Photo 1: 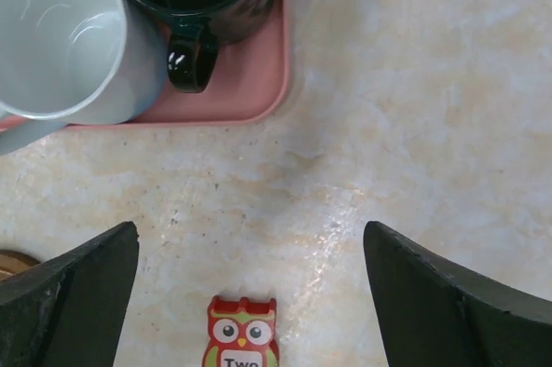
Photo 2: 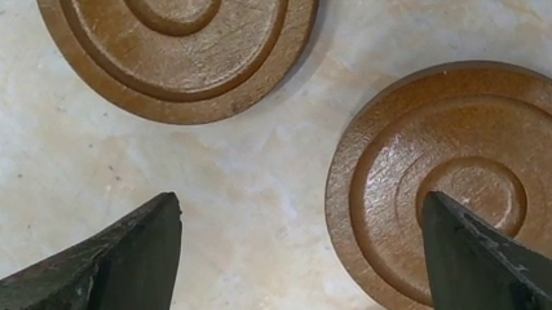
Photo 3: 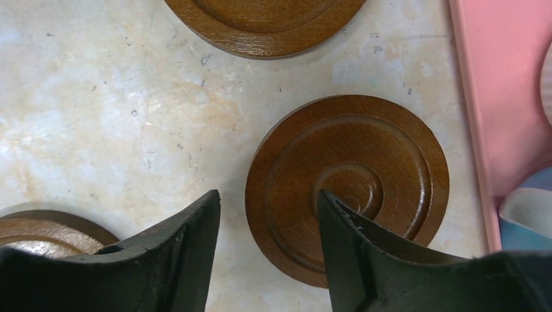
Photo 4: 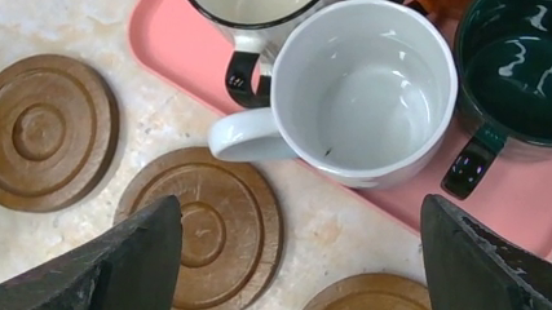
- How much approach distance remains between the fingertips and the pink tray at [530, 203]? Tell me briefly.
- Around 0.096m to go.
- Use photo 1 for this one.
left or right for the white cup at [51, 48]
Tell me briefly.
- left
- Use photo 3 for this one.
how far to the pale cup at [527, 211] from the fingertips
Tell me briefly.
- 0.108m away.
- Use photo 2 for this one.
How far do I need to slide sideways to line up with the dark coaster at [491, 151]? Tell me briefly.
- 0.067m right or so.
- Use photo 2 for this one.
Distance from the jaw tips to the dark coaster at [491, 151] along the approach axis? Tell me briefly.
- 0.043m along the approach axis.
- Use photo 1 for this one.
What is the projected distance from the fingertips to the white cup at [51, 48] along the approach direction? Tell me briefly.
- 0.142m.
